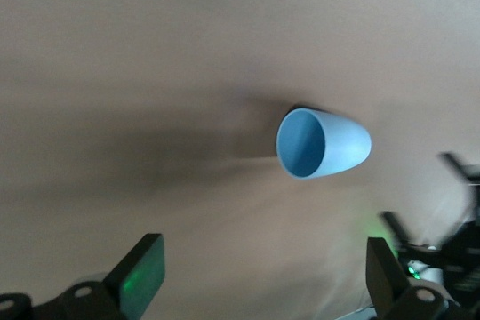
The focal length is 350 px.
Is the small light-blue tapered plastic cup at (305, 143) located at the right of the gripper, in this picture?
yes
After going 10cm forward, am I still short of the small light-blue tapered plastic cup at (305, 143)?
yes
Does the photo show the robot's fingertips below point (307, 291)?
No.
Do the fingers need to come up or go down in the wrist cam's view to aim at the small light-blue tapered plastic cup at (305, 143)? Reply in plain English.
To face the small light-blue tapered plastic cup at (305, 143) head-on, the arm should shift in its camera frame up.
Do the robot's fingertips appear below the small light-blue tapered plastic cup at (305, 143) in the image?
Yes.
